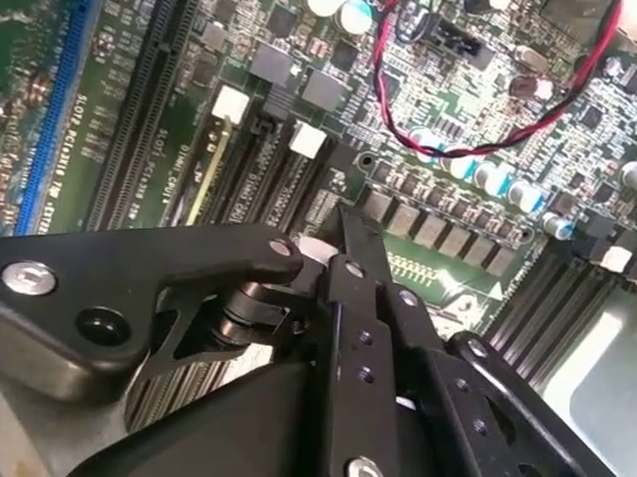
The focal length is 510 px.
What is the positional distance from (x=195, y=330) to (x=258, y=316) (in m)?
0.013

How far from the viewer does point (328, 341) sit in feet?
0.289

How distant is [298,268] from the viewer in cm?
11.1

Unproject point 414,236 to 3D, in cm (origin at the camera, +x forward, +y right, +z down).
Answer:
(15.9, 3.0, -0.1)

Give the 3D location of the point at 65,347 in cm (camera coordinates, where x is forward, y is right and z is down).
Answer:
(6.1, -3.1, 1.3)

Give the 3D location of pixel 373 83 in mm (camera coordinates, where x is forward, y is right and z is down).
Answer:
(142, 15, -43)

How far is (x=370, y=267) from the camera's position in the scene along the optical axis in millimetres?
130

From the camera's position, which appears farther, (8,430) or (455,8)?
(455,8)

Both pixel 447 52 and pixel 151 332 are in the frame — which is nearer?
pixel 151 332

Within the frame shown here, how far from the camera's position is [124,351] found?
66mm

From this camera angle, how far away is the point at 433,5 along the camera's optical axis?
130 millimetres

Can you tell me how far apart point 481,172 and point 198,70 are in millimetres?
88

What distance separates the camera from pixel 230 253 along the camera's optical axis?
0.325ft

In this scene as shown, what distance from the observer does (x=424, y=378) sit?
9.2 cm

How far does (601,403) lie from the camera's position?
0.194 meters

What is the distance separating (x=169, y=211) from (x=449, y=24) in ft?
0.299

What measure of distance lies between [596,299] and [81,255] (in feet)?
0.604

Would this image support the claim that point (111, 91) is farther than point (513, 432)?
Yes

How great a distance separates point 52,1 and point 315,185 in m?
0.078

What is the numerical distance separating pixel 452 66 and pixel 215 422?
4.65 inches

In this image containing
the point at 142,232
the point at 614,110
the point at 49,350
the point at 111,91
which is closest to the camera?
the point at 49,350

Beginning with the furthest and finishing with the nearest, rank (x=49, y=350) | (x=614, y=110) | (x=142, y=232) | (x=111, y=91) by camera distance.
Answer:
(x=614, y=110), (x=111, y=91), (x=142, y=232), (x=49, y=350)

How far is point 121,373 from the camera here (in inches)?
2.54
